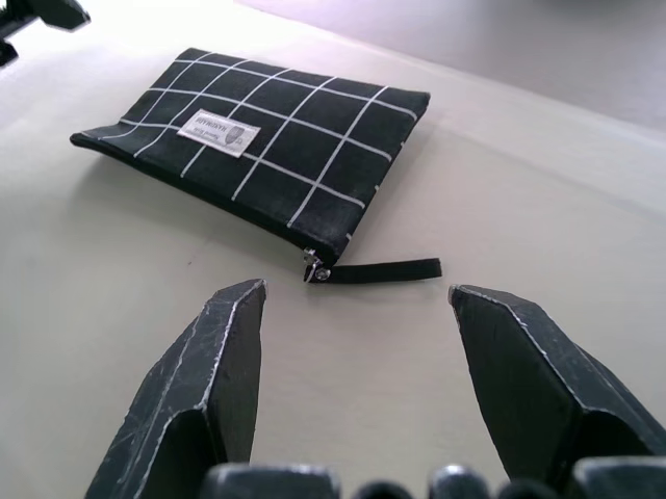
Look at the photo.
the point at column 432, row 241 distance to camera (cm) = 21.5
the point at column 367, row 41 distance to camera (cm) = 32.3
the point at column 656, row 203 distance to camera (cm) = 20.9
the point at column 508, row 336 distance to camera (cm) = 7.4
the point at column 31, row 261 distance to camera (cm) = 26.4
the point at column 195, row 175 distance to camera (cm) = 24.6
